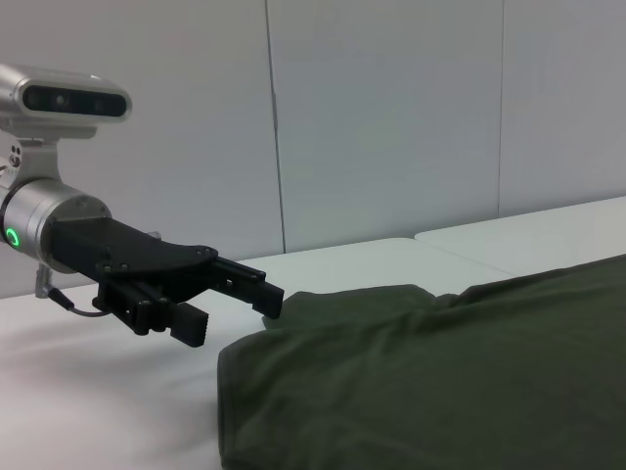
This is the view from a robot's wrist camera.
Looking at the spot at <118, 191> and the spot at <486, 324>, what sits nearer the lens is the spot at <486, 324>.
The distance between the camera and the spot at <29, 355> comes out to 22.6 inches.
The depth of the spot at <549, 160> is 40.8 inches.
